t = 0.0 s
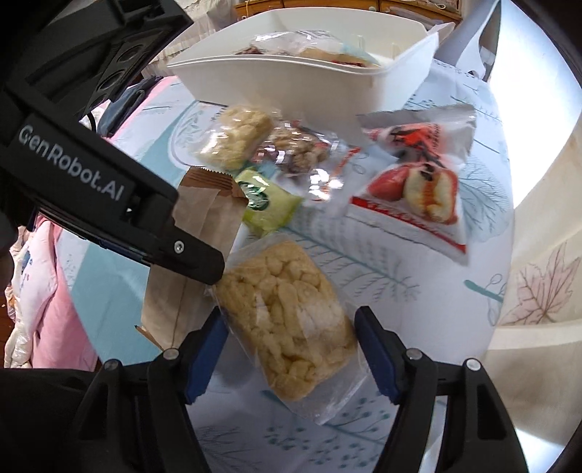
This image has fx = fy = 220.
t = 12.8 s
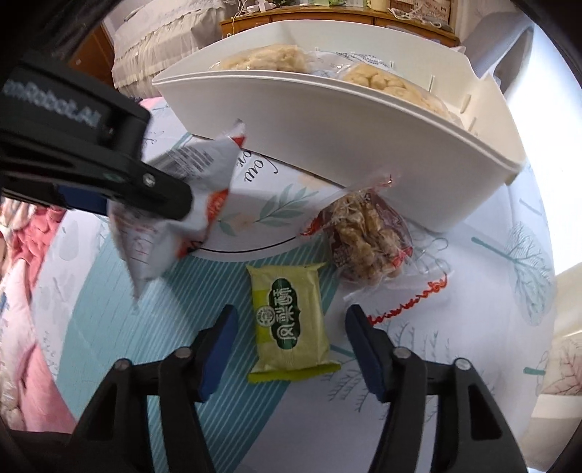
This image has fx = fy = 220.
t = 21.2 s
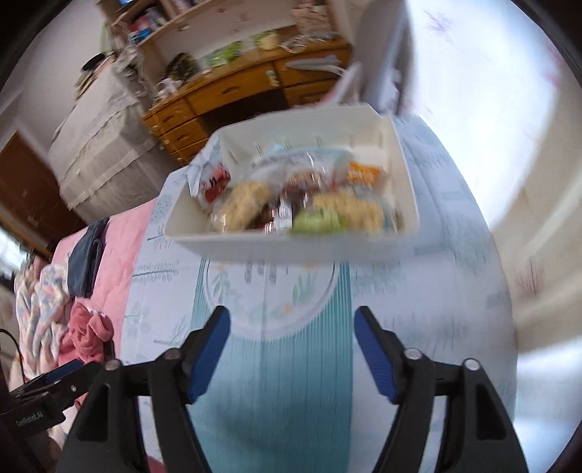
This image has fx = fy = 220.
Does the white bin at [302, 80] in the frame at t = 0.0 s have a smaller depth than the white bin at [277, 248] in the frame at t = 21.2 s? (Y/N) Y
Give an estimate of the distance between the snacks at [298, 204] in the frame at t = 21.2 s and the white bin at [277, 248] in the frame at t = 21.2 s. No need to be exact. Approximately 6 cm
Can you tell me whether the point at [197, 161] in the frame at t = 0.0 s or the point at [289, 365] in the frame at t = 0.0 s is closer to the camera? The point at [289, 365] in the frame at t = 0.0 s
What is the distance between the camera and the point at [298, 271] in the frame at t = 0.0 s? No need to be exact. Approximately 12 cm
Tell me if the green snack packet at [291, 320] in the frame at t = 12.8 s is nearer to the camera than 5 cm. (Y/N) N
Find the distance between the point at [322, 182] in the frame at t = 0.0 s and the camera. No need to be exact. Approximately 18 cm
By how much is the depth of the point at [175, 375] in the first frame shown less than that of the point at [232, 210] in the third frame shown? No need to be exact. 20 cm
